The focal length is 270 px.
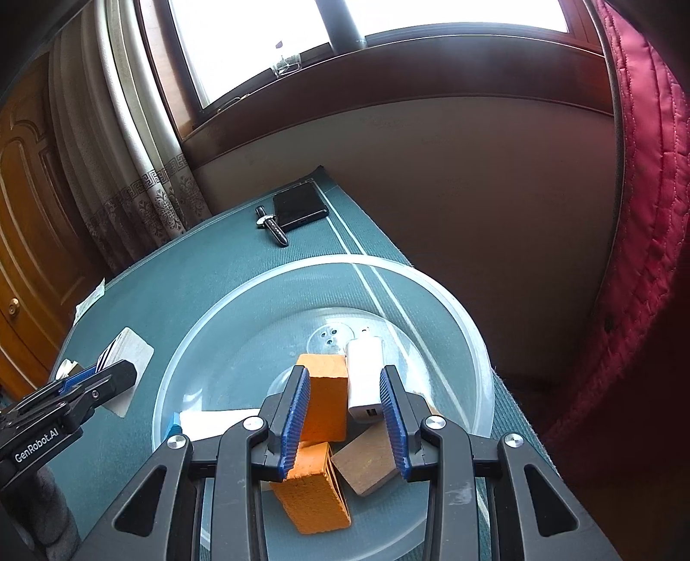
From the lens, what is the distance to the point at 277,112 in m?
0.439

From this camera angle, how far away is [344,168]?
490mm

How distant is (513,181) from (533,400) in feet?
2.087

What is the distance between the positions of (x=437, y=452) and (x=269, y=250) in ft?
1.024

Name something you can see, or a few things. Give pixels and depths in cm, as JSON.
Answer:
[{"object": "white charger", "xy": [366, 371], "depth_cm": 13.9}, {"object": "wooden block", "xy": [364, 464], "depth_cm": 11.6}, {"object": "bowl", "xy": [474, 341], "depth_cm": 13.0}]

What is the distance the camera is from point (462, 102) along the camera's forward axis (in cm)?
30.6

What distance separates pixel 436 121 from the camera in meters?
0.350

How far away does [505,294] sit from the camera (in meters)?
0.526

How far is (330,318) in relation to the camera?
21.5 centimetres

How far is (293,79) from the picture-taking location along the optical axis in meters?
0.370

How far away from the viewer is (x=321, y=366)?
0.142m

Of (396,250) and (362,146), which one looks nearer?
(396,250)

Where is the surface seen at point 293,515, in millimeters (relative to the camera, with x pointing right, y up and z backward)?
(-27, -107, -101)

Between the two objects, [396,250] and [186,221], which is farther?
[186,221]

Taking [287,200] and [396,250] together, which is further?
[287,200]

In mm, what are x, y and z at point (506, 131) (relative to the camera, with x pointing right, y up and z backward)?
(258, 280, -305)

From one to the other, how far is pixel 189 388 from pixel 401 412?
17.4cm

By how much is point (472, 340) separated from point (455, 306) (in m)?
0.027
